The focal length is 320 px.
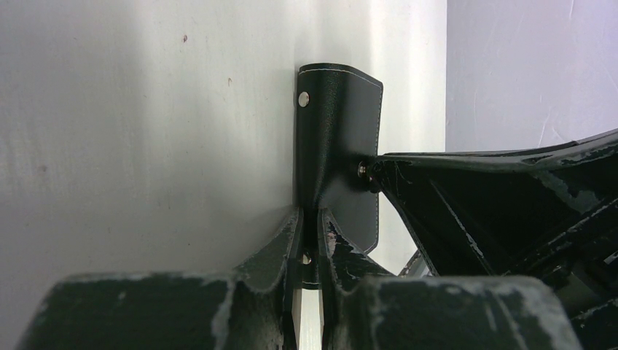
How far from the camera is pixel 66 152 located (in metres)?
0.073

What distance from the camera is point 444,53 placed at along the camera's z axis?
46.1cm

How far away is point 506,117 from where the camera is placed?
51.4 cm

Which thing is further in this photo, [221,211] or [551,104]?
[551,104]

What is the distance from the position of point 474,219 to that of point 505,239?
1.3cm

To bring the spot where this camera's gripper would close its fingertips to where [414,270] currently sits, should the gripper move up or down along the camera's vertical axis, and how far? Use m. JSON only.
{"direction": "down", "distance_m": 0.091}

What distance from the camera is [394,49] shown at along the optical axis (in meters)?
0.270

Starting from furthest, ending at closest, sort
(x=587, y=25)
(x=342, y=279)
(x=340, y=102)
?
(x=587, y=25) → (x=340, y=102) → (x=342, y=279)

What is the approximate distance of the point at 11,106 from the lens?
0.212 ft

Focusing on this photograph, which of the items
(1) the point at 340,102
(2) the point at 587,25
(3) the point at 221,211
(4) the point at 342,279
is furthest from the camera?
(2) the point at 587,25

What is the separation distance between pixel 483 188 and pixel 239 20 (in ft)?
0.369

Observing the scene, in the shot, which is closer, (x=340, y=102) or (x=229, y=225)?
(x=229, y=225)

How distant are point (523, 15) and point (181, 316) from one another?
62.0 cm

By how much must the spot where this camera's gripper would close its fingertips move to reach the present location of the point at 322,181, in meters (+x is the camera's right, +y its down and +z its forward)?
(0.006, -0.016, 0.001)

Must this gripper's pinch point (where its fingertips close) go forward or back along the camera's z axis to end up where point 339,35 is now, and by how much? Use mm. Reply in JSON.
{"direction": "forward", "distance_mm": 36}

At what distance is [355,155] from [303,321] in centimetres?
9.2

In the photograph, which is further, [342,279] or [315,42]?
[315,42]

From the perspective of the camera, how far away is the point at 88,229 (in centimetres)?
7.7

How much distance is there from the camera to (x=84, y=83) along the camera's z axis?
7.5cm

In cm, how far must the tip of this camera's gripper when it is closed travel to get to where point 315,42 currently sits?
8.9

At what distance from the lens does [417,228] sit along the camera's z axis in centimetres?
15.0

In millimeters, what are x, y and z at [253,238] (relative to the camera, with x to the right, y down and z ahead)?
(-25, 26, 129)

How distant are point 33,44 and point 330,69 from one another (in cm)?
10.6

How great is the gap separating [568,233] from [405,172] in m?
0.068

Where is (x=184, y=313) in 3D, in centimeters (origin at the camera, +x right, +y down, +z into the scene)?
(-1.3, 1.4, 3.1)

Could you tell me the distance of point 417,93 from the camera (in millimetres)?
339

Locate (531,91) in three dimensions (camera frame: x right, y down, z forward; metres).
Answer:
(0.343, -0.133, 0.491)
